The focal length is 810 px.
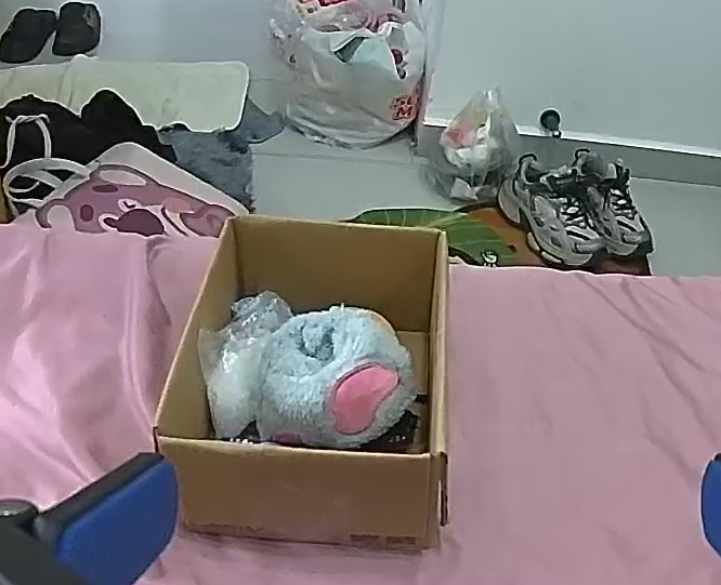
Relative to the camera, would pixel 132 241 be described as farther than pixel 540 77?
No

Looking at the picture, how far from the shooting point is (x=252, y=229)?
55.1 centimetres

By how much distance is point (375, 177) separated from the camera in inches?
61.33

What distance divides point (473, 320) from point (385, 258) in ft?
0.37

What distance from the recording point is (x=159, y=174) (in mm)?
1324

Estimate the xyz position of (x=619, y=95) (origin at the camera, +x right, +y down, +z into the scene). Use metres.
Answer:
(0.531, -0.408, 1.574)

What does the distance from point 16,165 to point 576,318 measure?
1028mm

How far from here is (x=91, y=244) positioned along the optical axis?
0.64m

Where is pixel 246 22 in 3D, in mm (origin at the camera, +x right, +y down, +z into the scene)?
(-314, -715, 2054)

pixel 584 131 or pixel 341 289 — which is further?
pixel 584 131

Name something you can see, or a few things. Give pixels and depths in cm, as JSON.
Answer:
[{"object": "plush toy", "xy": [320, 372], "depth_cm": 45.7}, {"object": "box", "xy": [302, 478], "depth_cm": 40.9}, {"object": "pink sheet", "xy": [665, 411], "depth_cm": 56.5}]

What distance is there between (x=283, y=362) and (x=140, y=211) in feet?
2.78

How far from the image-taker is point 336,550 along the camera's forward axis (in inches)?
18.07

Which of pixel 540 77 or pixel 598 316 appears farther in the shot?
pixel 540 77

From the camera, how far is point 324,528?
43.9 centimetres

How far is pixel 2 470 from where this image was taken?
1.572 ft

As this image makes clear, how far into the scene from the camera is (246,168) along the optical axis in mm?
1522

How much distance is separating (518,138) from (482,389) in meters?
1.03
